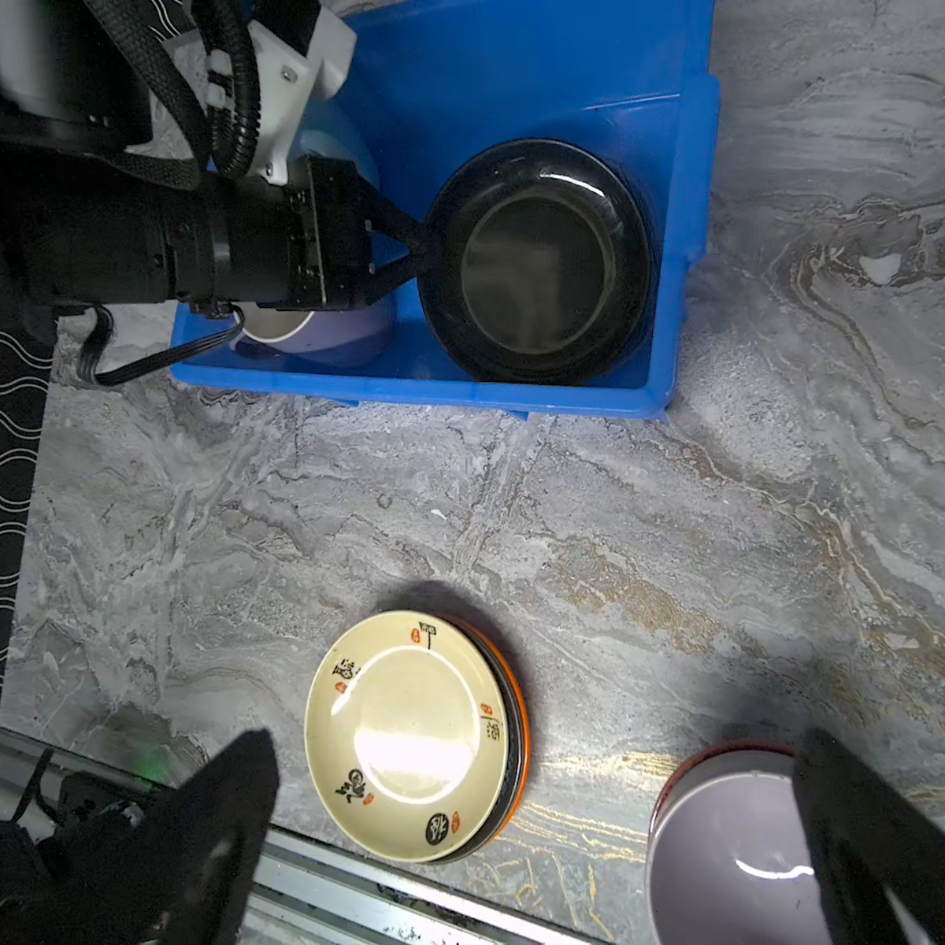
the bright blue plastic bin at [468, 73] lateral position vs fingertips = Left 4 cm
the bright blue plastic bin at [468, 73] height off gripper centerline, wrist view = Up 15 cm
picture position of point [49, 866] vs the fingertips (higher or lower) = Lower
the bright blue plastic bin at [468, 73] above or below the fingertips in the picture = Above
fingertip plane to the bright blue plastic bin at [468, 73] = 40 cm
